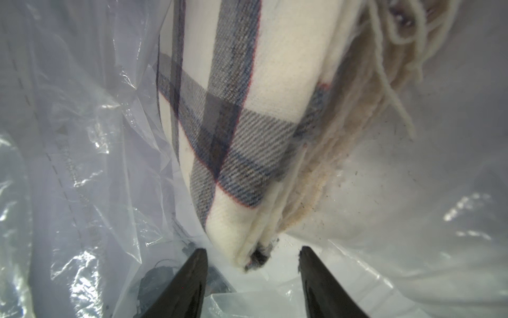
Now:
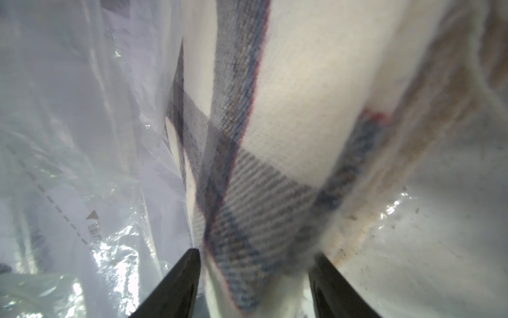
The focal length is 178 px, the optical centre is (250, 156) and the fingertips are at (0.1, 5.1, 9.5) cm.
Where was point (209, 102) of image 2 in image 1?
[207, 77]
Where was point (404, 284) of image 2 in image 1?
[345, 231]
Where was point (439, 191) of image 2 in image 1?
[369, 157]
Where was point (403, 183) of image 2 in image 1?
[346, 151]
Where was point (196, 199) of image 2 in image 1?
[197, 158]
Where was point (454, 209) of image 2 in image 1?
[378, 170]
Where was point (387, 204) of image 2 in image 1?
[335, 170]
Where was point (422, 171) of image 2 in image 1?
[360, 143]
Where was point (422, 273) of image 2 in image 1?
[357, 220]
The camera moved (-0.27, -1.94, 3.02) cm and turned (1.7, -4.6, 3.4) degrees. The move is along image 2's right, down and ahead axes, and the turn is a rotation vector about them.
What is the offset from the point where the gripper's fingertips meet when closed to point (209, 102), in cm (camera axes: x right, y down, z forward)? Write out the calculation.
Same point in image 1: (207, 77)
Lens distortion: small, but non-square pixels can throw off triangulation
Depth by eye: about 9.1 cm
Right of the camera = (x - centre x) * depth / focal length = (209 - 250) * 9.1 / 178 = -2.1 cm
Down from the camera = (y - centre y) * depth / focal length = (102 - 156) * 9.1 / 178 = -2.8 cm
From the fingertips = (right, down, depth) - fingertips = (-2.1, -2.8, 9.1) - (0.1, 5.1, 9.5) = (-2.2, -7.9, -0.4) cm
Between the fingers? no
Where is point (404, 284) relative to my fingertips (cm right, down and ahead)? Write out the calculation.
Same point in image 1: (345, 231)
Lens distortion: small
Corrected for the turn = (345, 231) rotated by (-1.7, 4.6, -3.4) degrees = (370, 235)
Parallax in y = 235 - 284 = -49 px
Pixels from centre = 235 - 156 = 79 px
Depth = (focal length * move down - pixels from centre * move ahead) / parallax = (178 * (-1.94) - 79 * 3.02) / (-49) = (-345.32 - 238.58) / (-49) = -583.9 / (-49) = 11.9 cm
Right of the camera: about 10.3 cm
Down from the camera: about 8.0 cm
From the fingertips = (right, down, depth) - fingertips = (10.3, 8.0, 11.9) - (0.1, 5.1, 9.5) = (10.2, 2.9, 2.4) cm
Between the fingers? no
